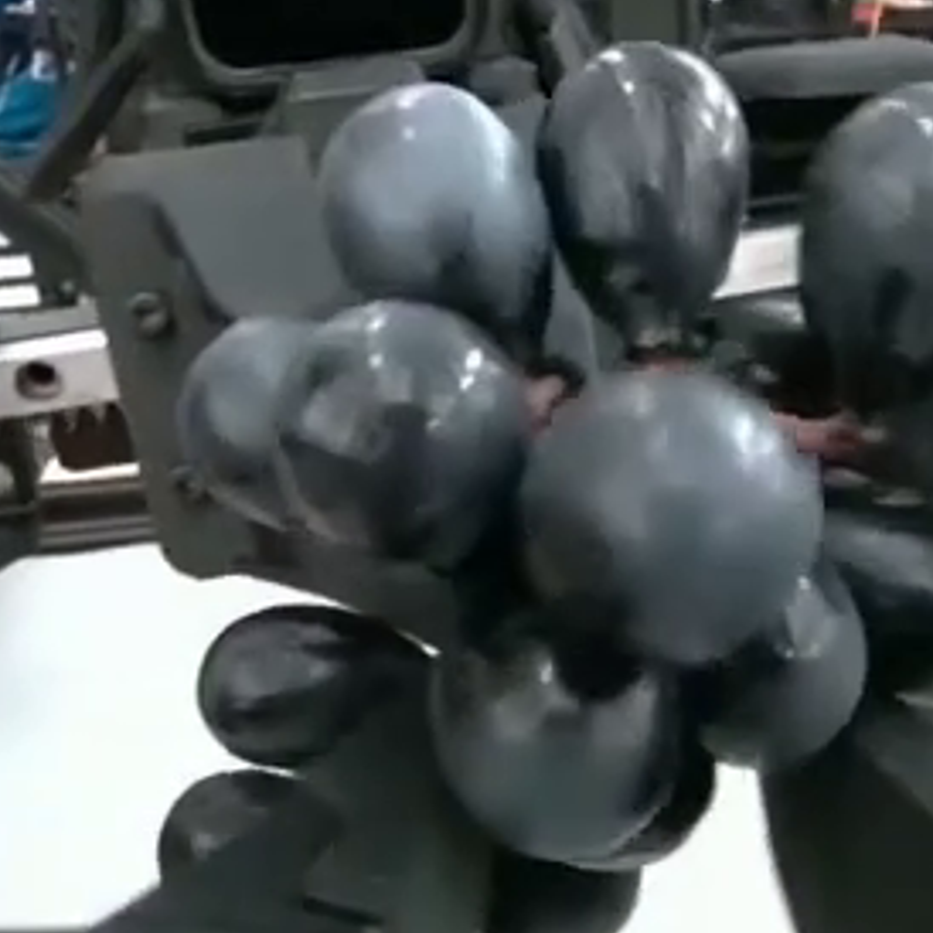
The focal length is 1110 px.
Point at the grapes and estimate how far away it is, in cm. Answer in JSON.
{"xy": [652, 485], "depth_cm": 7.7}
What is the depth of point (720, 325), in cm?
10.5
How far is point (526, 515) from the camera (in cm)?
8.3
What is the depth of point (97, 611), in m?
0.503
